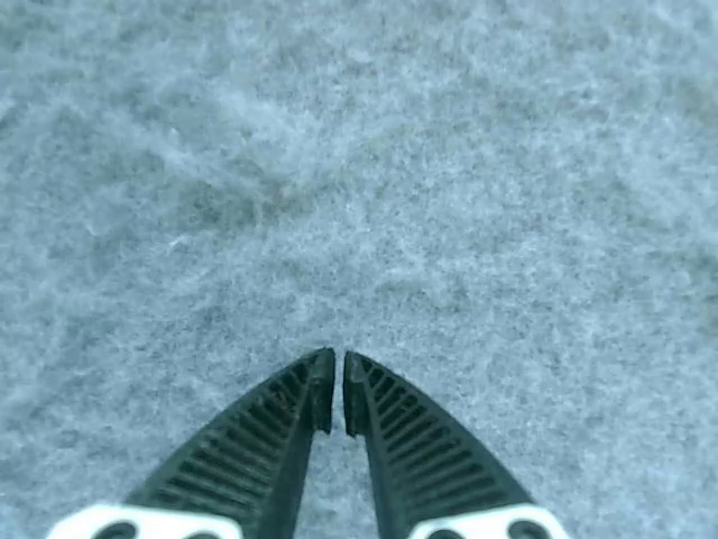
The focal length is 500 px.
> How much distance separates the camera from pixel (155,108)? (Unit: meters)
0.147 meters.
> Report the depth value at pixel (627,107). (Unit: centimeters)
14.2 centimeters.
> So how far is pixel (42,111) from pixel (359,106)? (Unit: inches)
3.7 inches.
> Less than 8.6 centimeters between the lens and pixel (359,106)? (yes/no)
No.
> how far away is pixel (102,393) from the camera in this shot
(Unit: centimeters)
13.5 centimeters.
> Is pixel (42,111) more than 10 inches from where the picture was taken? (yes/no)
No.
